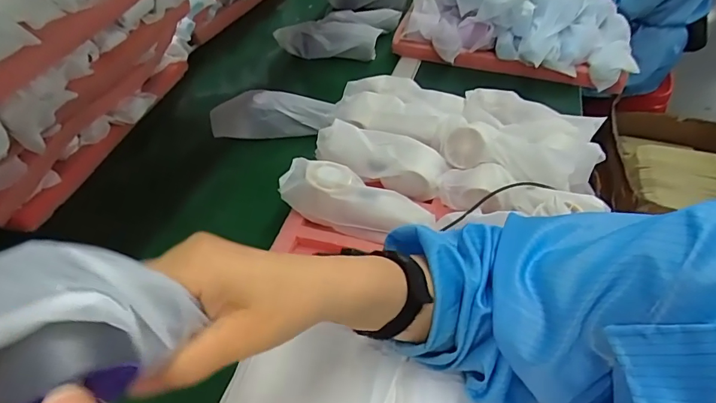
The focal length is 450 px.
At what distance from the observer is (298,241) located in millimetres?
513

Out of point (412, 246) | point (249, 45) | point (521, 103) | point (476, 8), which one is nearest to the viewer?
point (412, 246)

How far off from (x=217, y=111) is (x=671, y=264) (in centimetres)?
59.1

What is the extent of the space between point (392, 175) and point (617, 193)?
2.769 feet

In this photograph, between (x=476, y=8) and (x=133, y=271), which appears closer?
(x=133, y=271)

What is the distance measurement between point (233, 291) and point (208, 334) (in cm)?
2.5

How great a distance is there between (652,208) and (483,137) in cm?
67.7

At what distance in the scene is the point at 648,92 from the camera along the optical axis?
1.399m

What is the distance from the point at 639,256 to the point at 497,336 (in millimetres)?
113

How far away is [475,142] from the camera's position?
560 mm

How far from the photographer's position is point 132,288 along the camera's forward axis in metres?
0.191

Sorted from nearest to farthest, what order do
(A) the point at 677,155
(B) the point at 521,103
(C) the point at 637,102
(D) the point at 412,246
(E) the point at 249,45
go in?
1. (D) the point at 412,246
2. (B) the point at 521,103
3. (E) the point at 249,45
4. (A) the point at 677,155
5. (C) the point at 637,102

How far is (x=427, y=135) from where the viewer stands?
602 millimetres

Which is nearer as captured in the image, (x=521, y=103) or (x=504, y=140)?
(x=504, y=140)

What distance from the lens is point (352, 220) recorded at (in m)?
0.509

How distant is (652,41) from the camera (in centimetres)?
128.0

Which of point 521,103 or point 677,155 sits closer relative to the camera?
point 521,103

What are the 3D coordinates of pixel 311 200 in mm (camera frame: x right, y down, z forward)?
(-53, -2, 509)

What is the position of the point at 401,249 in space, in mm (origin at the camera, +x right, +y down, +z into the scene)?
(42, 46, 432)

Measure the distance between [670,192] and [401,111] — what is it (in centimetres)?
84.7

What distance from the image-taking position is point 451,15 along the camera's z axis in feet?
2.920

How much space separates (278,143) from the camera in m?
0.739

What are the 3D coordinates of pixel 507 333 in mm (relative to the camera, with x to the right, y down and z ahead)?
(108, 96, 325)
